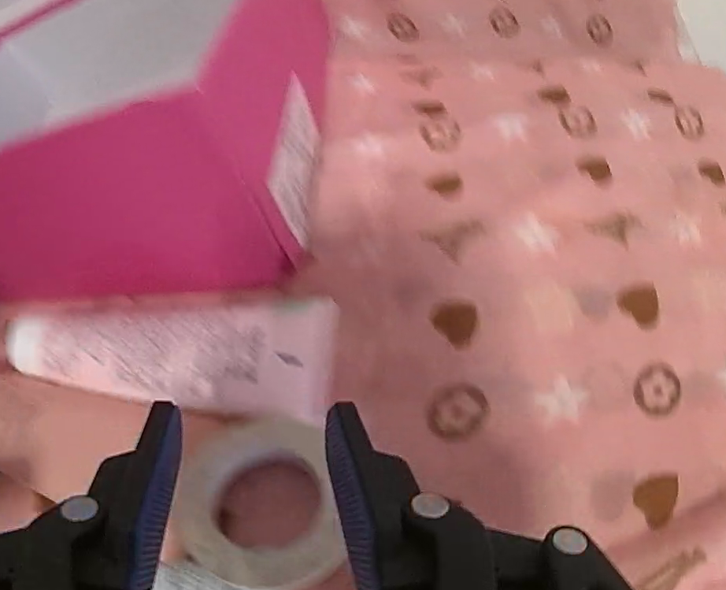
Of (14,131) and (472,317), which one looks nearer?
(472,317)

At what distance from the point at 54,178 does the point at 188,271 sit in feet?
0.236

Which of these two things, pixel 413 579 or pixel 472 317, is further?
pixel 472 317

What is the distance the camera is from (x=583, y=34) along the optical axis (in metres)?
0.306

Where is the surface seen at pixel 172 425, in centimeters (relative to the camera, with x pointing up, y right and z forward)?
(-3.0, -4.3, 10.2)

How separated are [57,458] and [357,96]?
10.24 inches

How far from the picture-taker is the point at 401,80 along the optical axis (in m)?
0.298

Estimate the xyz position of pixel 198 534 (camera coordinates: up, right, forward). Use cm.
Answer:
(-7.5, -4.8, 13.1)

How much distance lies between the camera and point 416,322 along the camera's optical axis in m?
0.187

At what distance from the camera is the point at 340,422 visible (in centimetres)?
10.9

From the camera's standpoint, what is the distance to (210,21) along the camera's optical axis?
32.3 cm

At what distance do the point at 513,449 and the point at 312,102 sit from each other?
200mm

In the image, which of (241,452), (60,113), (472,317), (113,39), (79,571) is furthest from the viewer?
(60,113)

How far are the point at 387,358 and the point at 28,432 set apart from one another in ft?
0.480

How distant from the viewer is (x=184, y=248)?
0.618 feet

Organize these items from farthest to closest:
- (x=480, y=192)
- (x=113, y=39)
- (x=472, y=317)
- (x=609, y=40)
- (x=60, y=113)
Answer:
1. (x=60, y=113)
2. (x=113, y=39)
3. (x=609, y=40)
4. (x=480, y=192)
5. (x=472, y=317)

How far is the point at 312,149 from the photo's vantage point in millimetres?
238

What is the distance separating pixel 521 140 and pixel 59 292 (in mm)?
262

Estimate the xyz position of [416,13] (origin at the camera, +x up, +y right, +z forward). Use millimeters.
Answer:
(203, 50, 313)

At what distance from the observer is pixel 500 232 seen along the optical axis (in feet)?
0.674

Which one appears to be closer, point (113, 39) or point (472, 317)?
point (472, 317)

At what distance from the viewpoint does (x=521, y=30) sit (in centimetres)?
31.4

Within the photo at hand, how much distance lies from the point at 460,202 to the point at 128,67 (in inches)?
12.50
